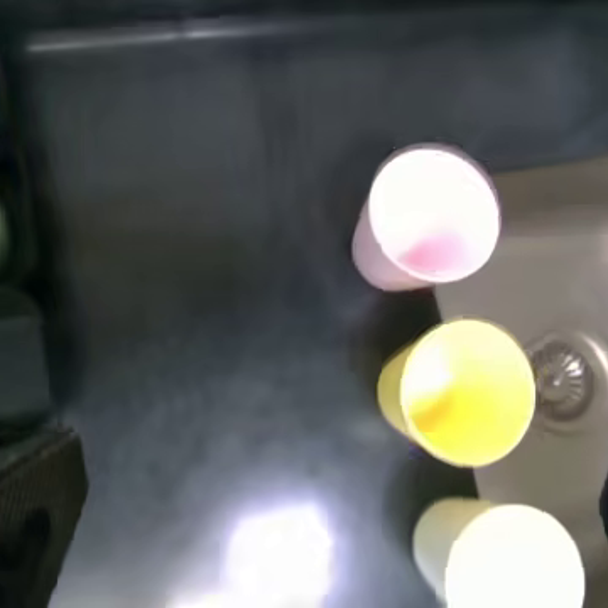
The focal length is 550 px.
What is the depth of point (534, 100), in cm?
43.2
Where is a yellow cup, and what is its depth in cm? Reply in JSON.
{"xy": [456, 380], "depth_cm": 34.9}
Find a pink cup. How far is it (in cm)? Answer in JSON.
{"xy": [426, 233], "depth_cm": 36.7}
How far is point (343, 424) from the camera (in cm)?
35.8
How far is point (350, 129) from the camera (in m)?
0.39
